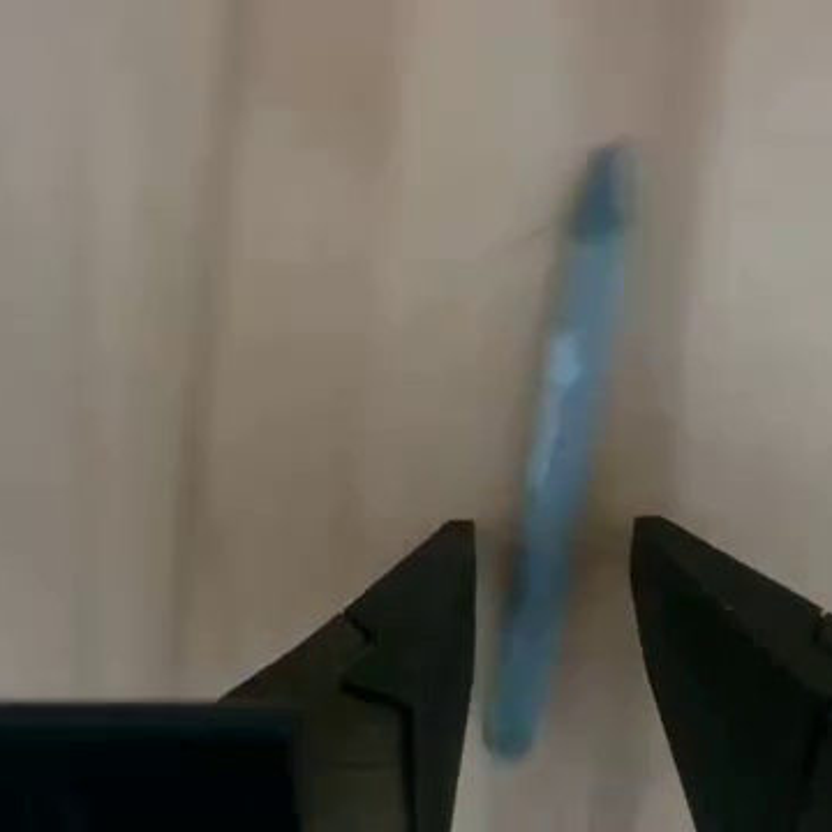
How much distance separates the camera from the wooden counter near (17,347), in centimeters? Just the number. 10.8
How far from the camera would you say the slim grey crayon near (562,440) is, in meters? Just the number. 0.110
